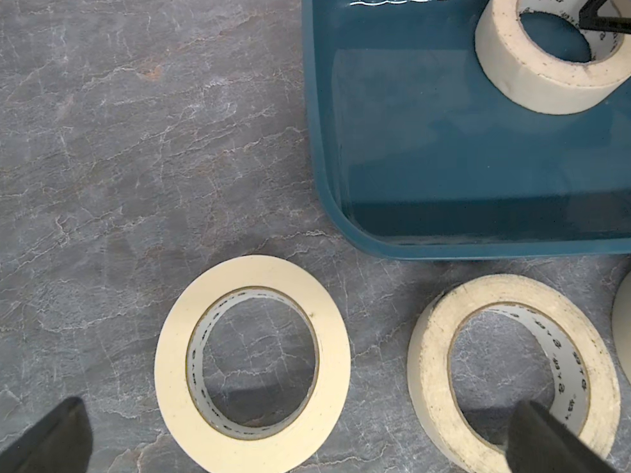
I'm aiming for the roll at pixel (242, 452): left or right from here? Left
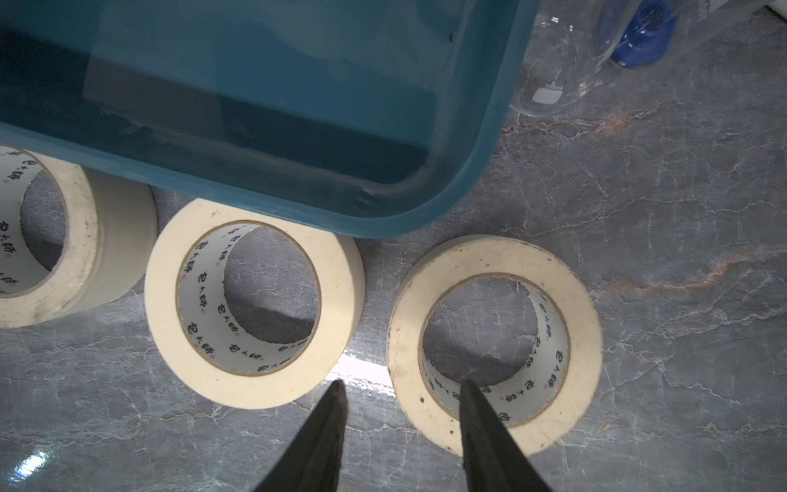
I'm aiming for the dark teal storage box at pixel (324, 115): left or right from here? Left
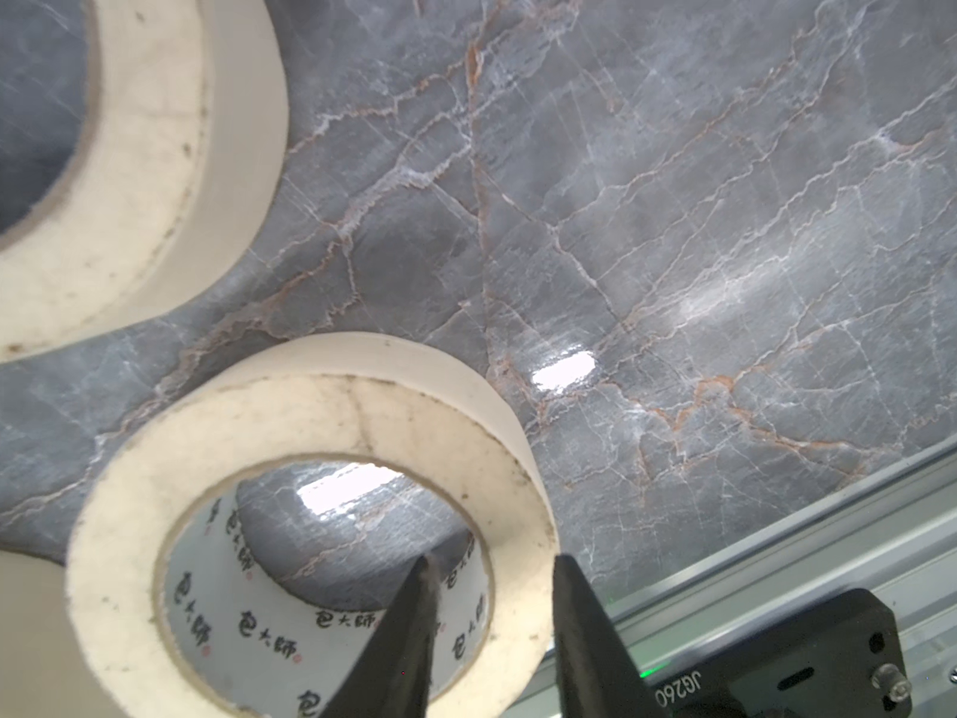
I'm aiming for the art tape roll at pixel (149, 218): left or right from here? Left
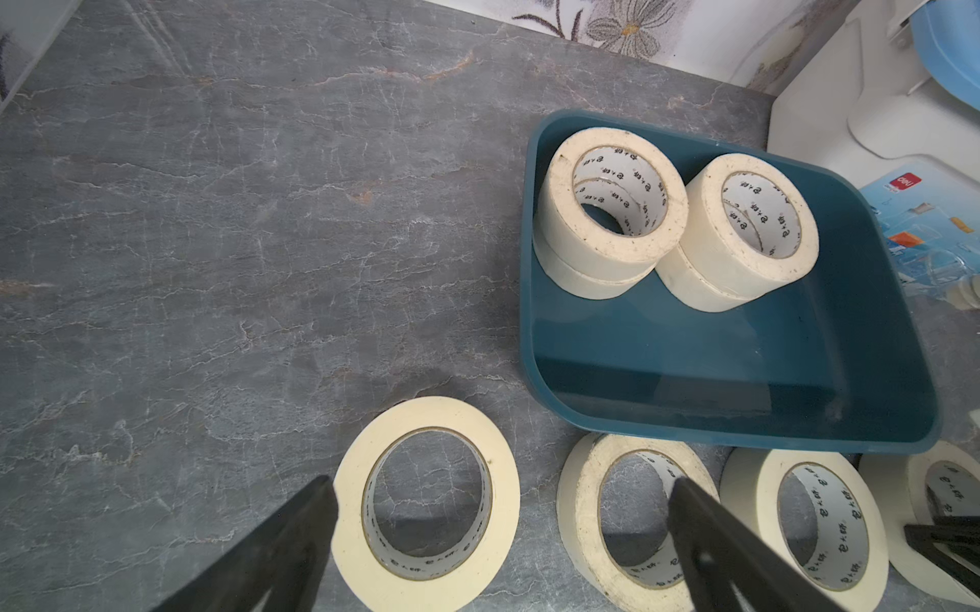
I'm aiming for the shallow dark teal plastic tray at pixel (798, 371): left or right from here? Right
